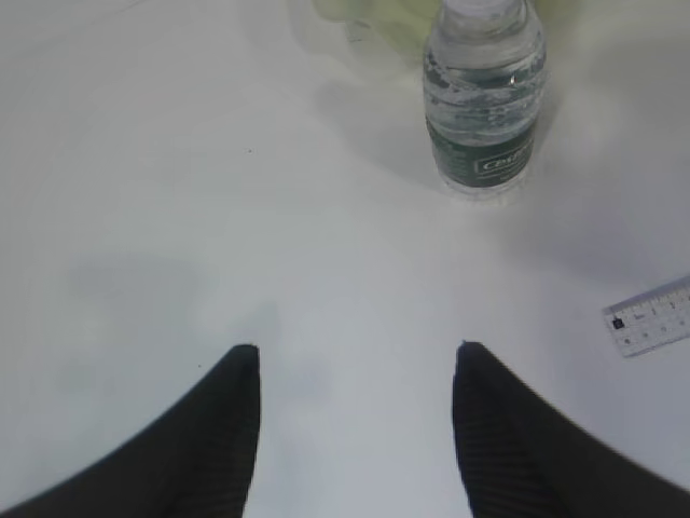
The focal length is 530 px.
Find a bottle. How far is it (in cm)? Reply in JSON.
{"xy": [485, 53], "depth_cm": 22.3}
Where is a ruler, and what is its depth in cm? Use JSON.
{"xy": [652, 318], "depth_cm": 30.5}
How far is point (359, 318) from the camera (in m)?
0.35
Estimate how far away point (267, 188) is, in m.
0.40
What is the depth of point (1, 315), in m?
0.42
